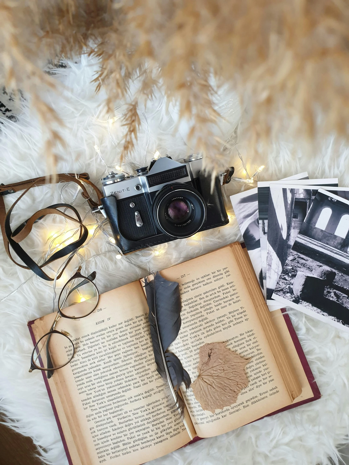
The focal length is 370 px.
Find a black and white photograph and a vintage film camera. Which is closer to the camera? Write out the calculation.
Black and white photograph: pixel (264, 220), depth ≈ 43.9 cm
Vintage film camera: pixel (163, 203), depth ≈ 39.2 cm
Compare the depths: 39.2 < 43.9
Answer: vintage film camera
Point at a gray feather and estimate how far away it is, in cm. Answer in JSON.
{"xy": [165, 332], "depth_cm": 40.8}
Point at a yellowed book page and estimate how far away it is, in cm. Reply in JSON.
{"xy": [231, 326], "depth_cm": 41.8}
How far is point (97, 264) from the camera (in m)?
0.435
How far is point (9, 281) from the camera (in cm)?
43.0
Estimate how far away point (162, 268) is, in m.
0.436
